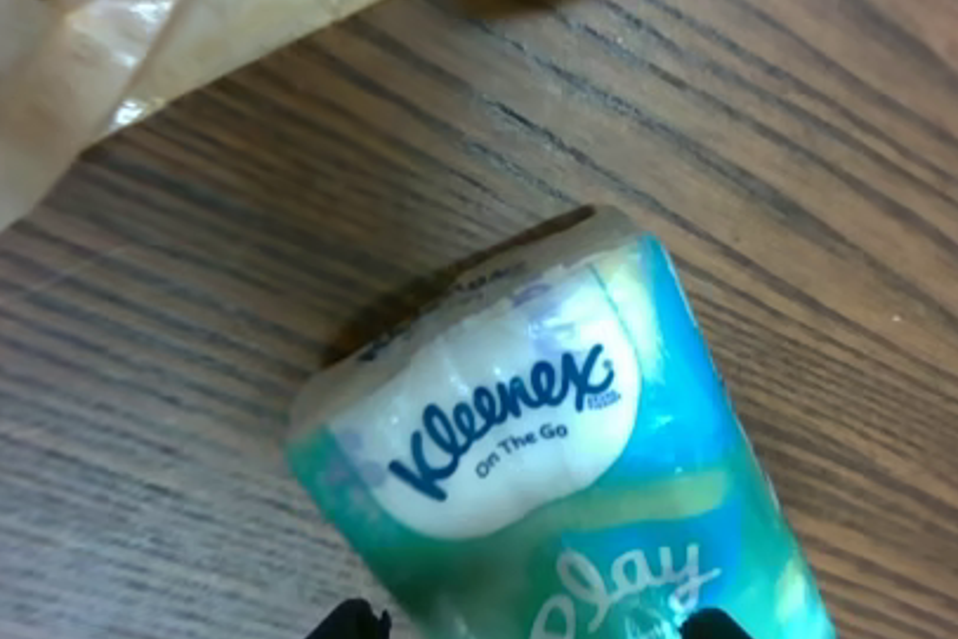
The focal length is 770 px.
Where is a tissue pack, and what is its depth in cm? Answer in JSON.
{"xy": [522, 458], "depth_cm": 8.8}
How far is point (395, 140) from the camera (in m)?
0.104
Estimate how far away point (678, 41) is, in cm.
10.9
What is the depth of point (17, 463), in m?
0.105
